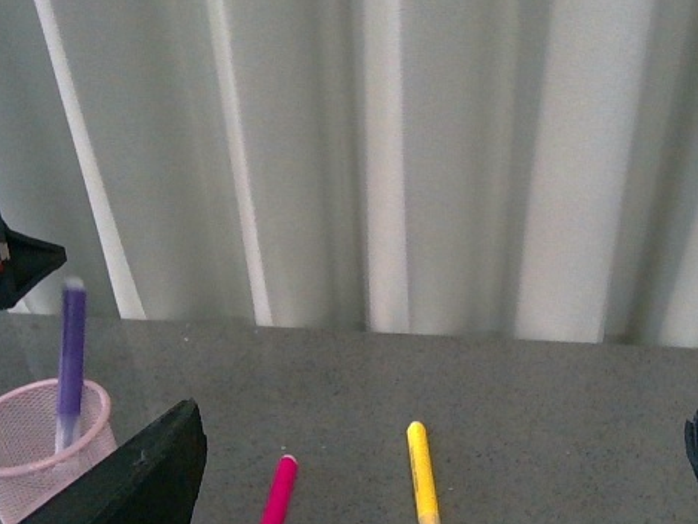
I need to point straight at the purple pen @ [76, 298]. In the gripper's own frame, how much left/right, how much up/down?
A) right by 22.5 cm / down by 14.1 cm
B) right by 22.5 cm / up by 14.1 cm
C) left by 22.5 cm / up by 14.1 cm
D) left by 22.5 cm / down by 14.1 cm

D)

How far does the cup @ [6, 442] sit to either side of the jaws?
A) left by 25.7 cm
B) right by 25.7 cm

A)

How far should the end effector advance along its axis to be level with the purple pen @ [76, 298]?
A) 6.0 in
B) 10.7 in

B)

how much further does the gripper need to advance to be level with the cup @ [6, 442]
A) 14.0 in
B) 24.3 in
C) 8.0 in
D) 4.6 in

C)

